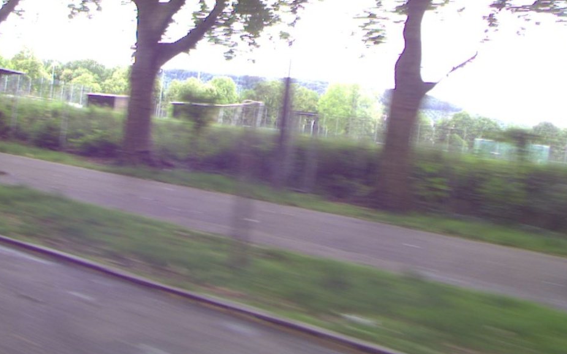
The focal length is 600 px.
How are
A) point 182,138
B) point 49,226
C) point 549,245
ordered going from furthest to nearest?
point 182,138 > point 549,245 > point 49,226

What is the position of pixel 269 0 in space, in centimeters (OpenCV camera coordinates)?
(-17, -199, 704)

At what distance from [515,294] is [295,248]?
2842 millimetres

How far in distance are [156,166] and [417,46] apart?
7.77 meters

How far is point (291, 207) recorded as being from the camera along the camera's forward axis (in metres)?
12.8

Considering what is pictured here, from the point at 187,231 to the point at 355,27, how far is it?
44.6ft

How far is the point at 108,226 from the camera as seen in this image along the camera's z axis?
8.43 metres

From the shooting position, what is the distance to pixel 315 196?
15261 mm

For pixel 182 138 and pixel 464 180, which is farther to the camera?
pixel 182 138

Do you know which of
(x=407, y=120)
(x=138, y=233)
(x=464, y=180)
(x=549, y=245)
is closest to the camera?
(x=138, y=233)

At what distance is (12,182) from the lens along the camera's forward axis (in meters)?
11.6

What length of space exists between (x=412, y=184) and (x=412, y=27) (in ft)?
10.8

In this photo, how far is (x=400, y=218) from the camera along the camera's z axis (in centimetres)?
1262

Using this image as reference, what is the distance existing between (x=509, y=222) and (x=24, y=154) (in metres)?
12.7

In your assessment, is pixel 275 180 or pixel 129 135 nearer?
pixel 275 180

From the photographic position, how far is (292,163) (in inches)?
622

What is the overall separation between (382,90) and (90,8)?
16695 mm

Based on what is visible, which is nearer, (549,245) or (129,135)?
(549,245)

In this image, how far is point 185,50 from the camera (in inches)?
674

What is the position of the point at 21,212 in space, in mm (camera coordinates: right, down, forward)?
(-3851, 507, 8578)

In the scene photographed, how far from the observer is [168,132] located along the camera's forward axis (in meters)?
20.8

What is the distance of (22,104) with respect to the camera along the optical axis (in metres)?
24.9

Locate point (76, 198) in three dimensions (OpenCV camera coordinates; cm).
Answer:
(-349, 36, 990)
